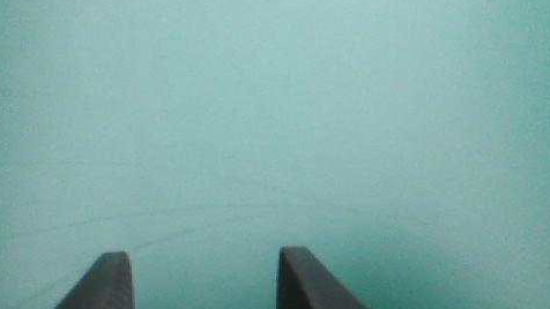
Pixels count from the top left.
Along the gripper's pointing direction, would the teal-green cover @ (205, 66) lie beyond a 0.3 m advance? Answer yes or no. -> no
